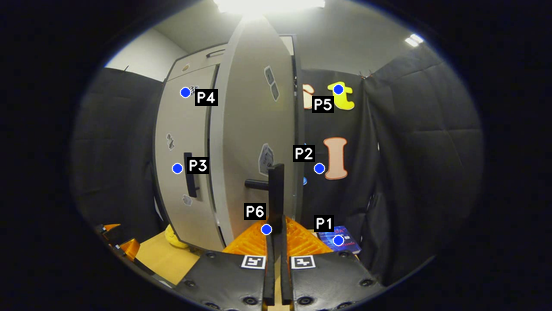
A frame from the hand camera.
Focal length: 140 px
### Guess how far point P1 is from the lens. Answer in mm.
539

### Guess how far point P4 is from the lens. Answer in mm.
345

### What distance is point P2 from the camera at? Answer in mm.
913

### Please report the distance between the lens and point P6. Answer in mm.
106

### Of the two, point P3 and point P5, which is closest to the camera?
point P3

